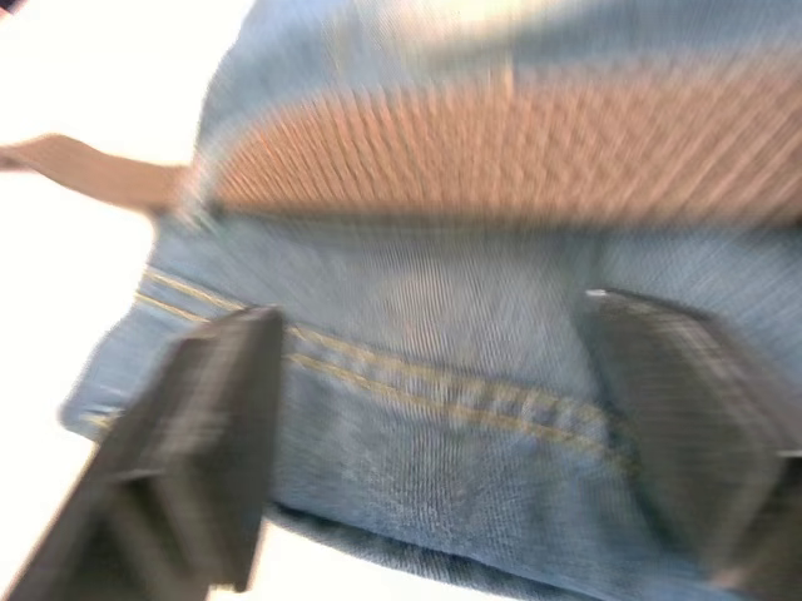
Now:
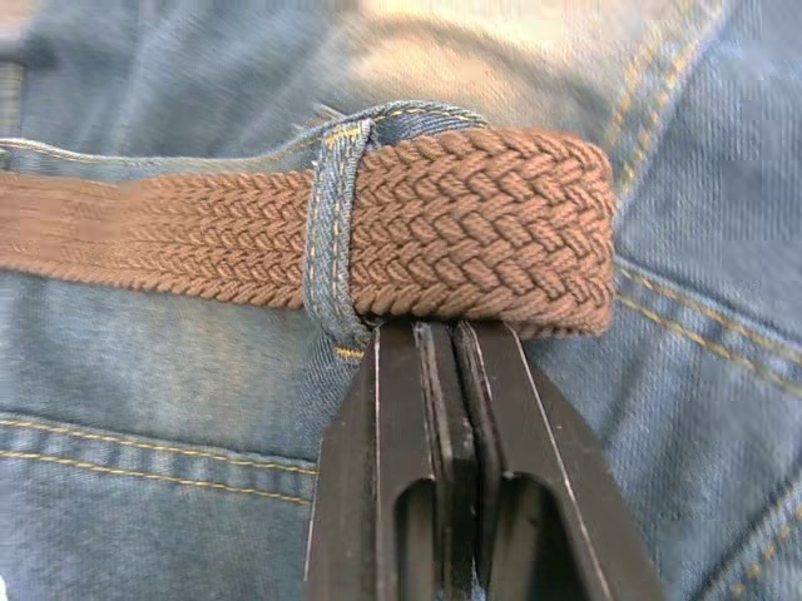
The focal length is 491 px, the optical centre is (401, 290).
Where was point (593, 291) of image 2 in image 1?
moved
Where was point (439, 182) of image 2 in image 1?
moved
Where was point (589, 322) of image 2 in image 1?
moved
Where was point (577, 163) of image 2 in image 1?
moved
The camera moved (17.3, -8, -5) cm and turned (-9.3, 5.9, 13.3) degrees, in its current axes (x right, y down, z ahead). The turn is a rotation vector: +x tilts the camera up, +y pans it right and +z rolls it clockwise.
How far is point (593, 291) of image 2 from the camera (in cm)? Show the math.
Match in image 1: it moved, so can't triangulate
Estimated depth ≈ 7.6 cm
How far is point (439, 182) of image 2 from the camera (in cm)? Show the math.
Match in image 1: it moved, so can't triangulate
Estimated depth ≈ 7.9 cm
